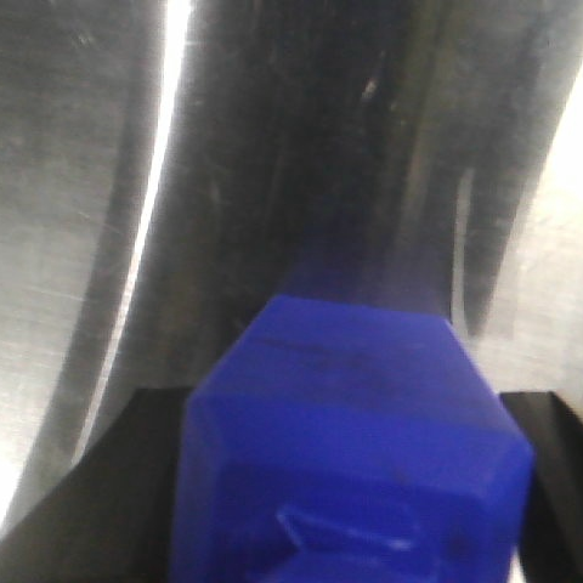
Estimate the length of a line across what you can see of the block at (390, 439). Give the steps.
Actual span ~ 4.1 cm
Edge pixels: (182, 439), (526, 439)
Apparent span = 526 - 182 = 344 px
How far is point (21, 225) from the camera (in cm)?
13.5
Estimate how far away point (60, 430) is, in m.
0.141
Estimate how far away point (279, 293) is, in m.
0.136
